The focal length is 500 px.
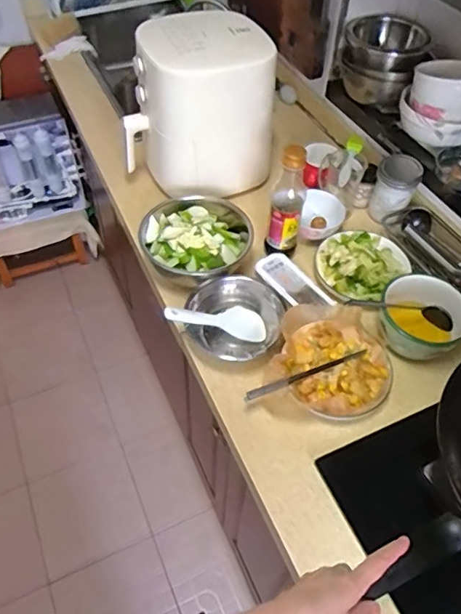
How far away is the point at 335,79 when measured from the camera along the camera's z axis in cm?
120.5

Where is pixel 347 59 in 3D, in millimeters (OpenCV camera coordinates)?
(265, -563, 1130)

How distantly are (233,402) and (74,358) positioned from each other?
104.0 centimetres

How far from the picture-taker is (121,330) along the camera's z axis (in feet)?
5.667

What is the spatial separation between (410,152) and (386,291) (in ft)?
1.281

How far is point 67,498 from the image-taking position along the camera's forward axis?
143.3 cm

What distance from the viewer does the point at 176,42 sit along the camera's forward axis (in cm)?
91.6

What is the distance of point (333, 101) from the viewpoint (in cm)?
122.5

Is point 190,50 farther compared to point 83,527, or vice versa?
point 83,527

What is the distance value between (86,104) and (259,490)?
1300mm

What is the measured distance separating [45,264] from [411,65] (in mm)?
1413

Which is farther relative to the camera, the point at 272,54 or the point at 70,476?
the point at 70,476

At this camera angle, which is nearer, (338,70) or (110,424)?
(338,70)

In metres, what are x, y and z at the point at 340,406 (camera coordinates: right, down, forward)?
(0.167, 0.151, 0.756)

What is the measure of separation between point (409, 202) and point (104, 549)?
1.167 m

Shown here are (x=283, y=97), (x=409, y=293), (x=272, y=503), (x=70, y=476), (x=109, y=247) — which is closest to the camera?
(x=272, y=503)

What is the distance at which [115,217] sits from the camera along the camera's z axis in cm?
181.2

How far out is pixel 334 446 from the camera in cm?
75.3

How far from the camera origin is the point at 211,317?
0.838 metres

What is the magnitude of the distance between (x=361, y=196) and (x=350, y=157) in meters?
0.111

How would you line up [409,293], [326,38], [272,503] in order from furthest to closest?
[326,38] → [409,293] → [272,503]

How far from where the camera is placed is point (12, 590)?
4.214 feet

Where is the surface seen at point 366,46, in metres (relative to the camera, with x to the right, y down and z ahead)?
(0.299, -0.570, 1.089)
